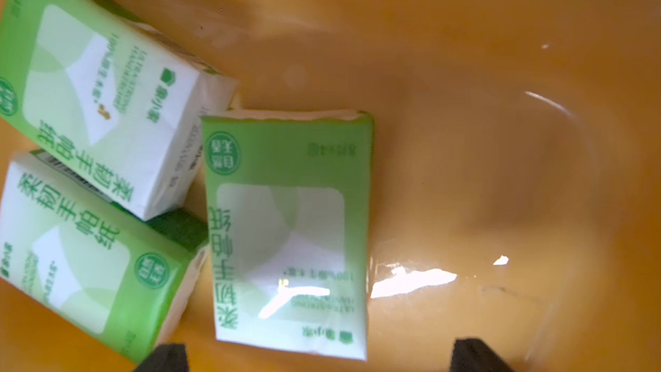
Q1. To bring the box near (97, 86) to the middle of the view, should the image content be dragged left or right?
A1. Right.

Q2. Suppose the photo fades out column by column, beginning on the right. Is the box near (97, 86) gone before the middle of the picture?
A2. No.

